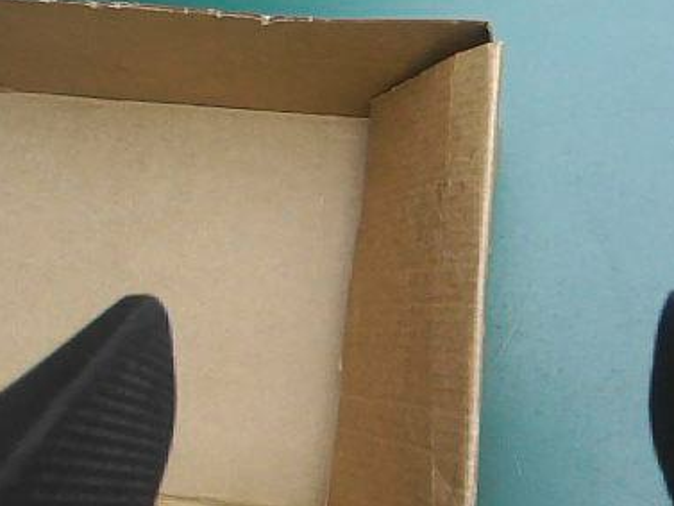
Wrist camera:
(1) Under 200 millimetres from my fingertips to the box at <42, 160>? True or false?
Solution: false
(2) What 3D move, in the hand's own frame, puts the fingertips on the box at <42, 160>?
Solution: left: 161 millimetres / down: 83 millimetres / forward: 264 millimetres
